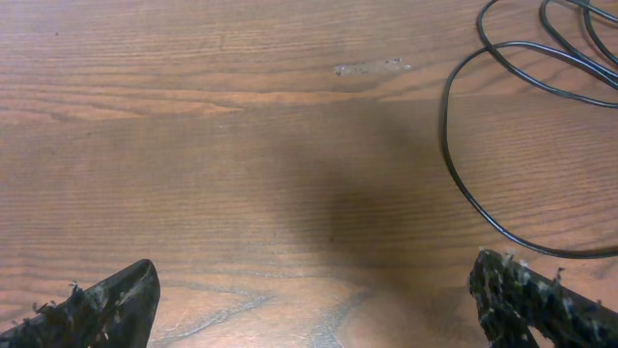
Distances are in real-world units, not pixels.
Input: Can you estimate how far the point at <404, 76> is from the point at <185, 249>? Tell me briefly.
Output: Around 10.8 inches.
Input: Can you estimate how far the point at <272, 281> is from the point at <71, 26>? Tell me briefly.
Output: Around 15.7 inches.
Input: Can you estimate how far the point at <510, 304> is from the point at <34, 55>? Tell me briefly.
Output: Around 19.8 inches.
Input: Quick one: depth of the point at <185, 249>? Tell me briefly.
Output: About 10.7 inches.
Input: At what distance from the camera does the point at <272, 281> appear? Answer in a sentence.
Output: Its depth is about 10.2 inches.
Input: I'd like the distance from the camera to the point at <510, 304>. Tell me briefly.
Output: About 3.0 inches from the camera.
